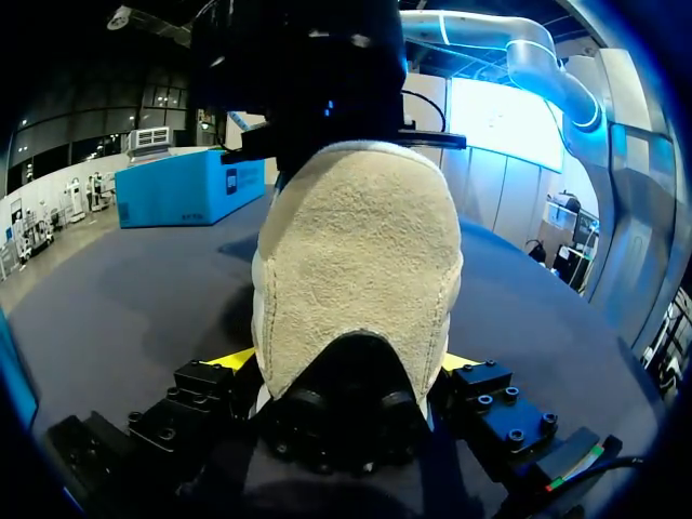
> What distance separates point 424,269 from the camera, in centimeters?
about 6.7 centimeters
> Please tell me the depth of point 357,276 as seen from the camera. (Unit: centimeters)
about 6.6 centimeters
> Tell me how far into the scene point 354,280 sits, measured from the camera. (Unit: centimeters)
about 6.6 centimeters
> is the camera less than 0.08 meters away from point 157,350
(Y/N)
N
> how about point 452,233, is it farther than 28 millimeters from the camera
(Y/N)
Y
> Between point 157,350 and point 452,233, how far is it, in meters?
about 0.190 meters
